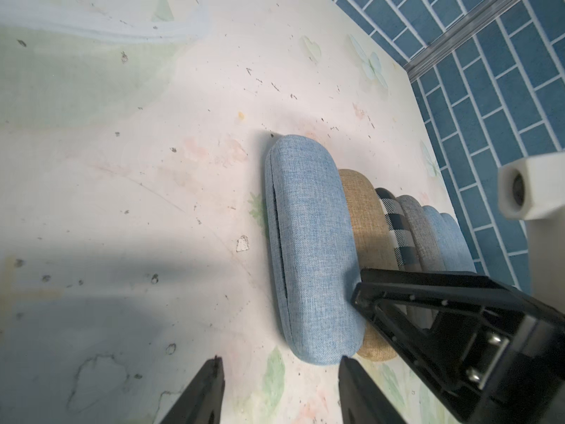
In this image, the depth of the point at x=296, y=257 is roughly 6 inches.
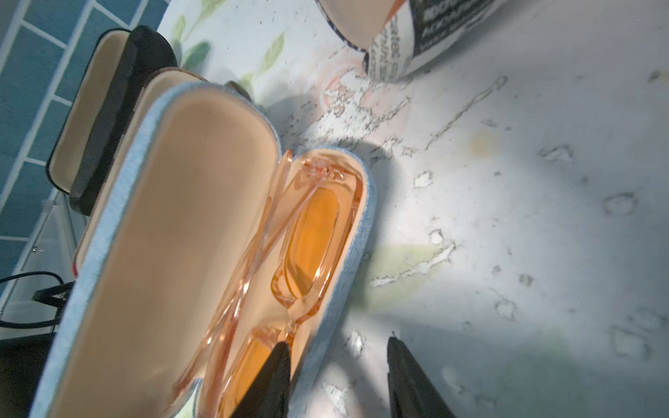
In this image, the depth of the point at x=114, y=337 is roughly 3 inches.
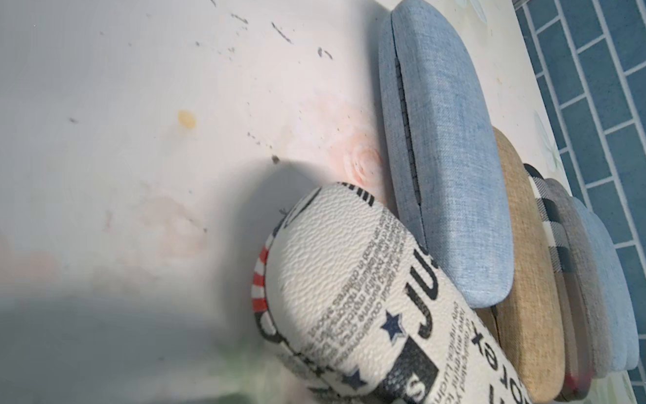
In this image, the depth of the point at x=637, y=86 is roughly 17 inches.
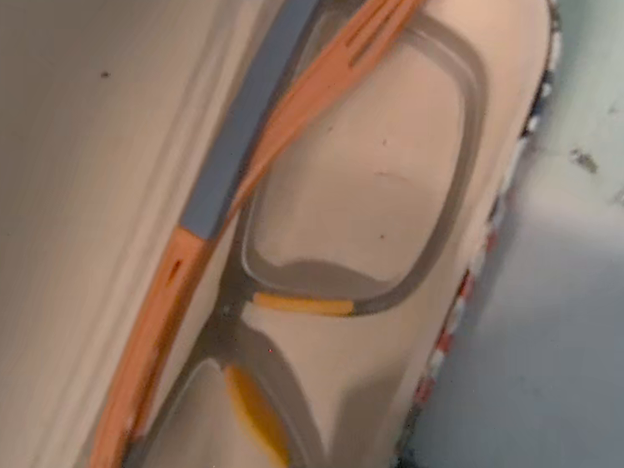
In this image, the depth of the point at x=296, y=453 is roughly 4 inches.
